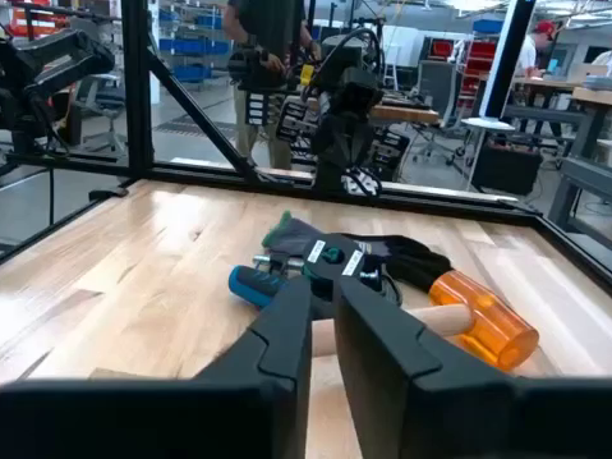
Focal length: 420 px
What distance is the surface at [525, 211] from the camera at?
0.738 m
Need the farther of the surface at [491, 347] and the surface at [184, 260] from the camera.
The surface at [184, 260]
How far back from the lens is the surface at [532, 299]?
0.485 m
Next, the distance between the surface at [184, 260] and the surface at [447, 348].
0.440 m
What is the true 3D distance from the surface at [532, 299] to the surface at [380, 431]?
0.479 m
